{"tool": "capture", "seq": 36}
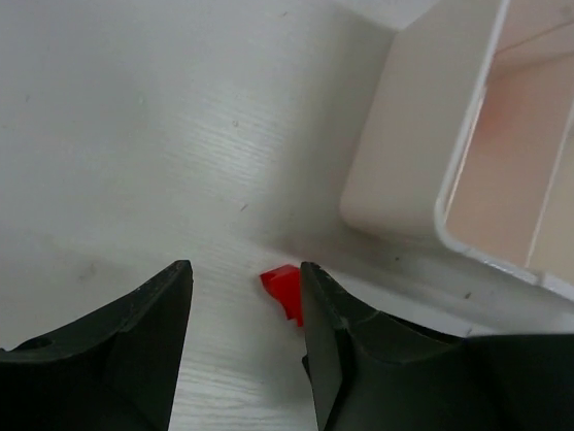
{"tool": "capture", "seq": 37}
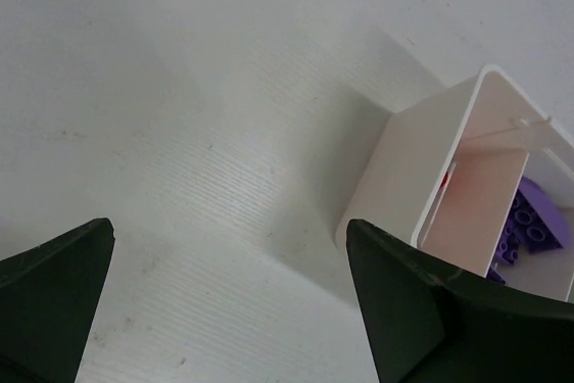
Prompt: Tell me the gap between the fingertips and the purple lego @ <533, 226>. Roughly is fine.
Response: 30 centimetres

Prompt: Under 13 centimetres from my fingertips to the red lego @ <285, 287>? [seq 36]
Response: yes

